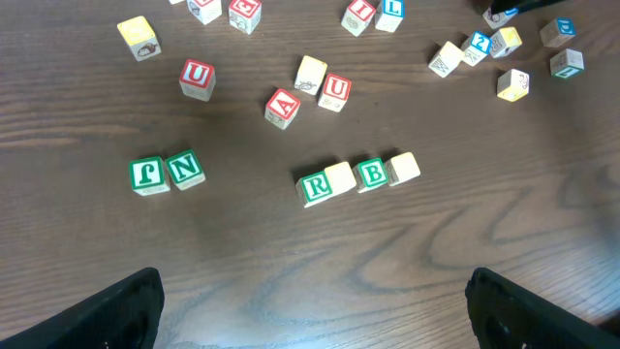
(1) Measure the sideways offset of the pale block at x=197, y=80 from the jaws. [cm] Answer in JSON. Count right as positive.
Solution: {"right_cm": -12.5}
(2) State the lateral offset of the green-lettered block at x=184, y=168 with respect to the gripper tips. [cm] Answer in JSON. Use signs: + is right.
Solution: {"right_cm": -12.8}
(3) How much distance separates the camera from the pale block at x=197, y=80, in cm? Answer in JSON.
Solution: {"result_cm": 34.1}
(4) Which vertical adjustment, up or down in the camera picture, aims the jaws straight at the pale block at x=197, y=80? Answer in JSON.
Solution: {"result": "up"}
